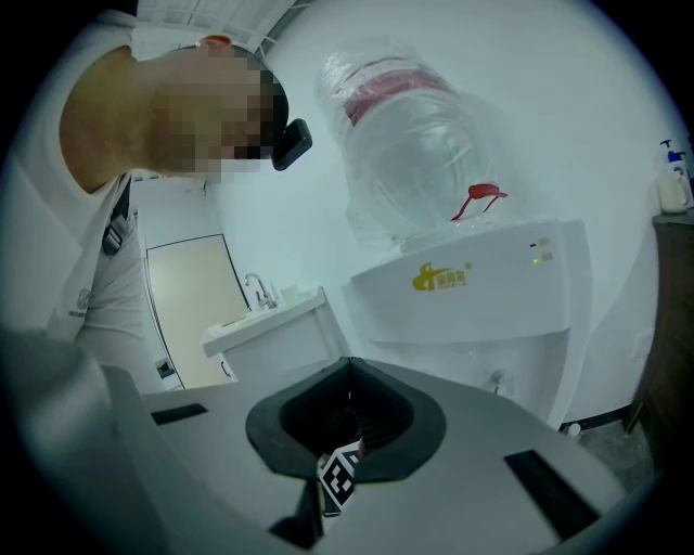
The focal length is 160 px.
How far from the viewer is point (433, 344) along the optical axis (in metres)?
0.180

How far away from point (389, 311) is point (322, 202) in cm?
53.0

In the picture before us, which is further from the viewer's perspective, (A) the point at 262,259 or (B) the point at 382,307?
(A) the point at 262,259

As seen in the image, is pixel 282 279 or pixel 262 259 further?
pixel 262 259

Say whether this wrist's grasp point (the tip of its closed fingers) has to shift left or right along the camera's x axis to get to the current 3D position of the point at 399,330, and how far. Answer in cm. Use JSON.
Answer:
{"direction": "right", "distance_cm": 7.3}

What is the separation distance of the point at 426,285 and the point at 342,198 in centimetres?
47.6

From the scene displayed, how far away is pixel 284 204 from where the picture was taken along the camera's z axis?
29.19 inches

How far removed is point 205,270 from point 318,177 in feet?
5.251

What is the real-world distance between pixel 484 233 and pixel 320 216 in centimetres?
58.5

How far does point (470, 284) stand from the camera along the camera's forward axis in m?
0.134

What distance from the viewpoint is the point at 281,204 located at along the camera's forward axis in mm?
756

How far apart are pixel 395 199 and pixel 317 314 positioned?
1.978ft

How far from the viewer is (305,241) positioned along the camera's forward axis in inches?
27.94

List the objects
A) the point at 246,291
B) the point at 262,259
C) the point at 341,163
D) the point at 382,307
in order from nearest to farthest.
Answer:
the point at 382,307
the point at 341,163
the point at 262,259
the point at 246,291

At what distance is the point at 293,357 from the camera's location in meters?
0.596

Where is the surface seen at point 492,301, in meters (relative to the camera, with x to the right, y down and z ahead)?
(0.135, 0.024, 0.124)

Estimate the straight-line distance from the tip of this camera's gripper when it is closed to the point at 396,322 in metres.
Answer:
0.118

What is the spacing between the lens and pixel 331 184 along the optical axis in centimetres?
54.6

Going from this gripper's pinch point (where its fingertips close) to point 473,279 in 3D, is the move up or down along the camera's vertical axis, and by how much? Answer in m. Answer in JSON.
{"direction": "up", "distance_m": 0.051}

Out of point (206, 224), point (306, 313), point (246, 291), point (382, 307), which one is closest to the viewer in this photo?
point (382, 307)

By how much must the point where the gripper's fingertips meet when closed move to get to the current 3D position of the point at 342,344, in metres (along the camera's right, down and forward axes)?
(-0.024, 0.266, 0.631)

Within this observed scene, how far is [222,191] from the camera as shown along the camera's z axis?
136.1 cm

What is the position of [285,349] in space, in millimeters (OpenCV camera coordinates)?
(-243, 283, 580)

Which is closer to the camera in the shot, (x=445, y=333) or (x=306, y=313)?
(x=445, y=333)

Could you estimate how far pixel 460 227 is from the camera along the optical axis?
0.181 meters

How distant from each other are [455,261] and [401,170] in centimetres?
13.8

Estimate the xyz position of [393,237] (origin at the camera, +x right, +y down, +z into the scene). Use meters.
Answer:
(0.078, -0.068, 0.278)
